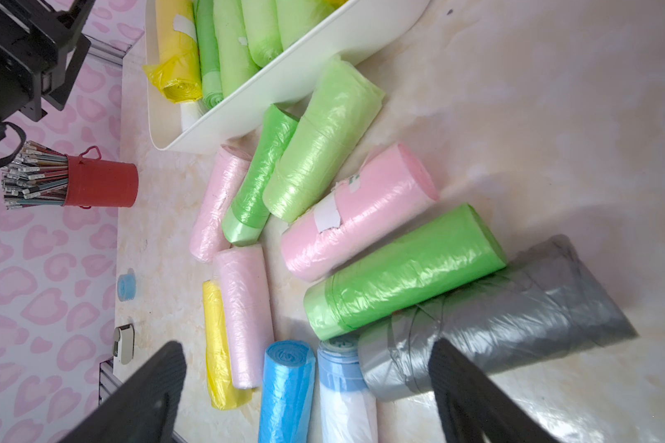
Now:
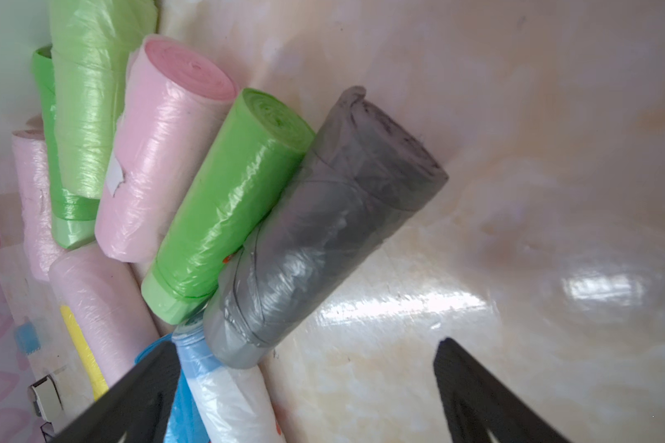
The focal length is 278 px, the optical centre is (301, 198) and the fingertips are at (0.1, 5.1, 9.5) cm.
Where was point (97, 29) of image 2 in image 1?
[345, 116]
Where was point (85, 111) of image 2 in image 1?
[305, 161]
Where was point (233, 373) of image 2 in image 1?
[367, 400]
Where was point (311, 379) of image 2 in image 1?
[422, 432]
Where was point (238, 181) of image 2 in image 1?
[439, 262]
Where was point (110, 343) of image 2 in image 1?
[246, 330]
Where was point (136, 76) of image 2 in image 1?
[380, 165]
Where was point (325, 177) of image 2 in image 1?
[539, 299]
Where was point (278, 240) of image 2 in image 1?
[468, 321]
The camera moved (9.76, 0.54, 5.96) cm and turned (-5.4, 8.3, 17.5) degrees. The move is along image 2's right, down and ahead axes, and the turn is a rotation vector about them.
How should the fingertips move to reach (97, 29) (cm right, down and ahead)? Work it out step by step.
Match in image 1: (345, 116)
Lens distortion: small
Corrected for the turn = (345, 116) rotated by (5.4, -8.3, -17.5) degrees = (274, 84)
Shift in x = 274 - 97 = 177 px
Pixels from centre = 274 - 301 = -27 px
Depth = (focal length * move right - pixels from centre * move ahead) / shift = (278 * 9.76 - (-27) * 5.96) / 177 = (2713.28 - (-160.92)) / 177 = 2874.2 / 177 = 16.2 cm
Right of the camera: about -11.9 cm
Down from the camera: about -9.2 cm
From the fingertips = (right, down, depth) - fingertips = (-11.9, -9.2, 16.2) - (0.1, 5.1, 9.5) = (-12.0, -14.3, 6.7) cm
Would the fingertips close on that exact spot? no
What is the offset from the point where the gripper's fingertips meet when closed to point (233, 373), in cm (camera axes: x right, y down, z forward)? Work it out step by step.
Match in image 1: (367, 400)
Lens distortion: small
Corrected for the turn = (367, 400) rotated by (5.4, -8.3, -17.5) degrees = (372, 336)
Shift in x = 372 - 233 = 139 px
Pixels from centre = 372 - 301 = 71 px
Depth = (focal length * move right - pixels from centre * move ahead) / shift = (278 * 9.76 - 71 * 5.96) / 139 = (2713.28 - 423.16) / 139 = 2290.12 / 139 = 16.5 cm
Right of the camera: about -4.0 cm
Down from the camera: about 9.7 cm
From the fingertips = (right, down, depth) - fingertips = (-4.0, 9.7, 16.5) - (0.1, 5.1, 9.5) = (-4.1, 4.6, 7.0) cm
Would the fingertips close on that exact spot? no
